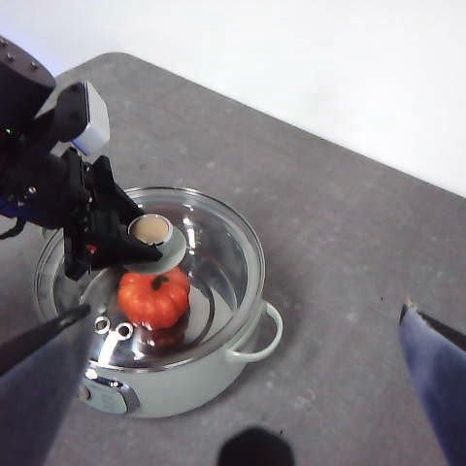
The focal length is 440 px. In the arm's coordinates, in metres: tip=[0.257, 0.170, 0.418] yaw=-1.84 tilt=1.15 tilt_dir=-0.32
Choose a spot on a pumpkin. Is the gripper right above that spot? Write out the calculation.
Pumpkin: at (154, 298)
Spot straight below the gripper: below the image
Gap right in the image ≈ -0.068 m
Gap up in the image ≈ 0.204 m
Image right, in the arm's axes = (cos(yaw), sin(yaw)) = (cos(-1.84), sin(-1.84)) = (-0.266, -0.964)
Image up, in the arm's axes = (-sin(yaw), cos(yaw)) = (0.964, -0.266)
Move = gap right × image right + gap up × image up = -0.068 × (-0.266, -0.964) + 0.204 × (0.964, -0.266) = (0.215, 0.011) m
Goal = tip + move = (0.257, 0.170) + (0.215, 0.011) = (0.472, 0.181) m
Distance to move = √(0.215² + 0.011²) = 0.215 m
Lined up (within 0.02 m)? 0.215 ≥ 0.02, so no
